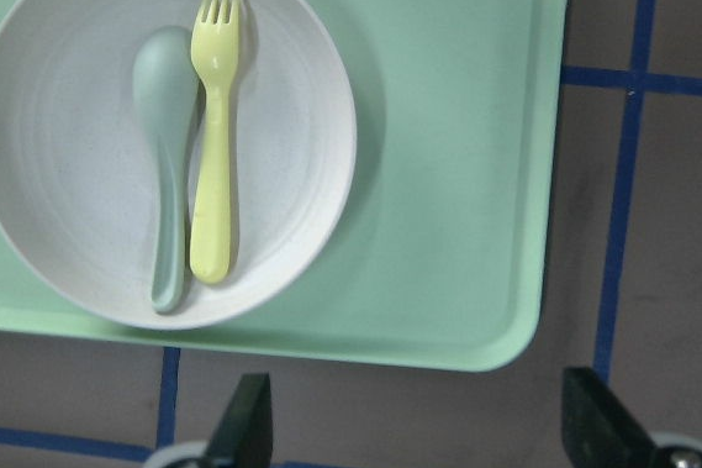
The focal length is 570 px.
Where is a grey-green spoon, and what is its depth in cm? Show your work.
Location: (164, 77)
Edges: (165, 27), (165, 313)
Span in the image = 313 - 27 = 286 px
True span ≈ 15.0 cm
Distance = focal length × true span / span in the image = 570 × 15.0 / 286 = 29.9 cm
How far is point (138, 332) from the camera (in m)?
0.314
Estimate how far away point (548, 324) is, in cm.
32.1
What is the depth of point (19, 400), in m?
0.329
